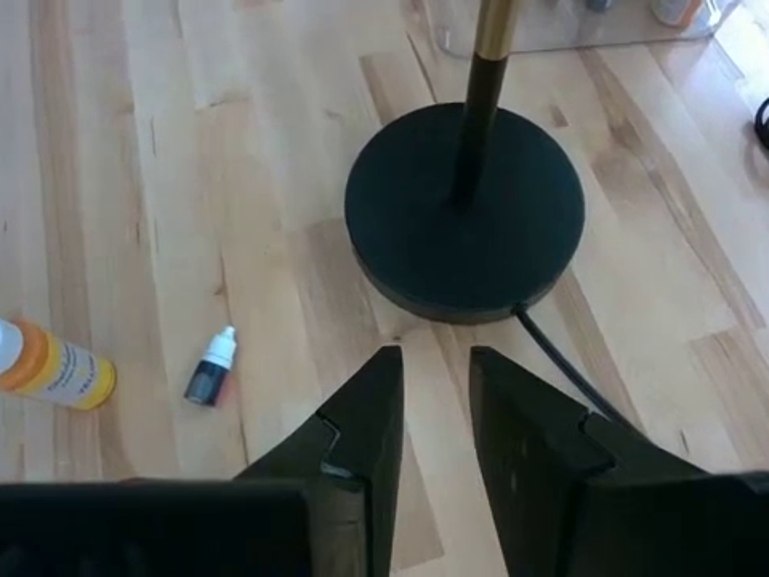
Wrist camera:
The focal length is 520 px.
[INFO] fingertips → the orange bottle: 23.4 cm
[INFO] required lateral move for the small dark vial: Left
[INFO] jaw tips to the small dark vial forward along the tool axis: 17.2 cm
